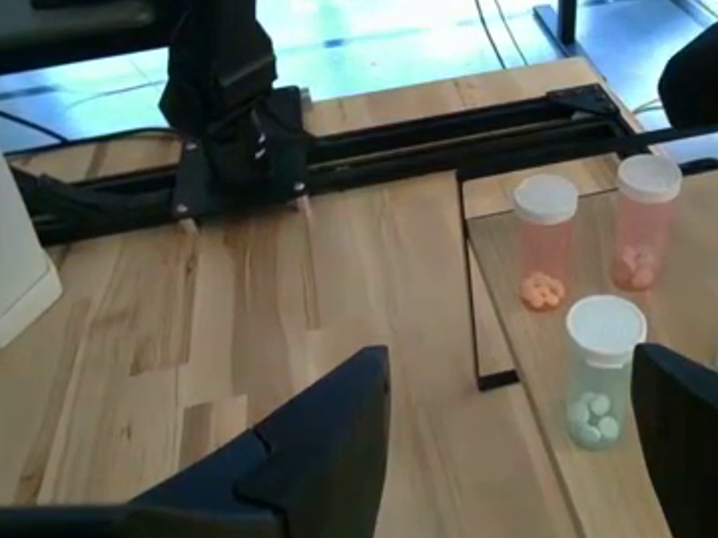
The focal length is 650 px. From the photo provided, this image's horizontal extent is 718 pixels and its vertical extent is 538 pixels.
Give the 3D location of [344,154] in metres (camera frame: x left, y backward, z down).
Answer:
(0.012, -0.664, -0.117)

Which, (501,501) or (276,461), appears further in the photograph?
(501,501)

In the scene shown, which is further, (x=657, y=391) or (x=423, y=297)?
(x=423, y=297)

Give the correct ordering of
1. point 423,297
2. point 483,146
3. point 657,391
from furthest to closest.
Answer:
1. point 483,146
2. point 423,297
3. point 657,391

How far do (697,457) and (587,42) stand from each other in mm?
2903

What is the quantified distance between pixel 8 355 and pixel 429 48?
253.1cm

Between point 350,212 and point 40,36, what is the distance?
56.2 cm

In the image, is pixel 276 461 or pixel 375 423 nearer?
pixel 276 461

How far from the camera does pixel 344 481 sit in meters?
0.078

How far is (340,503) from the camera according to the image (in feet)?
0.251

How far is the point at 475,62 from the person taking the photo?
263.6 cm

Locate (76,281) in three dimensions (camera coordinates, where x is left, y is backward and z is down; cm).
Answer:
(24.2, -60.3, 1.1)

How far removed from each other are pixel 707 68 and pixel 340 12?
3.218 meters

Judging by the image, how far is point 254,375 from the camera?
490mm

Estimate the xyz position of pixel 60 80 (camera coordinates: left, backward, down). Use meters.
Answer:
(1.215, -2.859, -0.782)

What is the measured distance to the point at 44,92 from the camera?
2796 mm

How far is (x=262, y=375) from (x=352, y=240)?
0.509 feet

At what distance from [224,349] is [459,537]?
0.234 meters

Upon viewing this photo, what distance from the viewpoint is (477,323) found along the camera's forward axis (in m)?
0.485

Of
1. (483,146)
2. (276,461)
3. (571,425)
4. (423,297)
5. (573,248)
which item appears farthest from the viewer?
(483,146)

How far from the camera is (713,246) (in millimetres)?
302

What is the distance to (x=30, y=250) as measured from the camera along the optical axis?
56.0 centimetres

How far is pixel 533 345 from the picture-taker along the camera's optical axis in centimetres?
27.8
